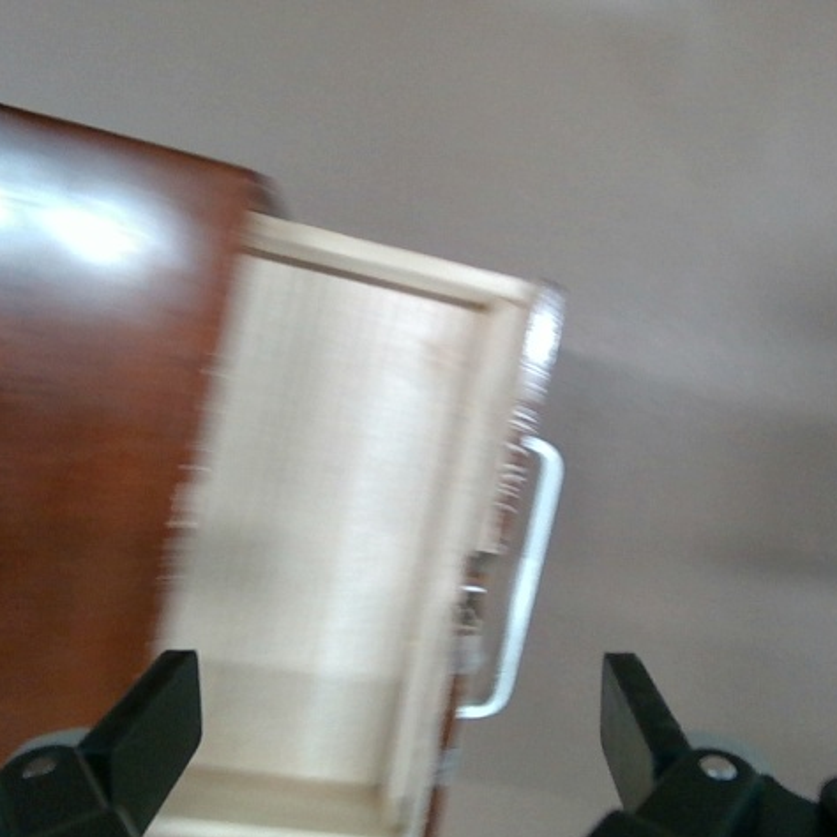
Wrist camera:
<question>lateral offset of the handle near column 550, row 481 from the gripper fingers (inches)?</question>
<answer>3.7 inches to the right, roughly.</answer>
<question>fingertips to the handle near column 550, row 481, forward component along the gripper's pointing direction only (inches)?</question>
<answer>Around 14.7 inches to go.</answer>
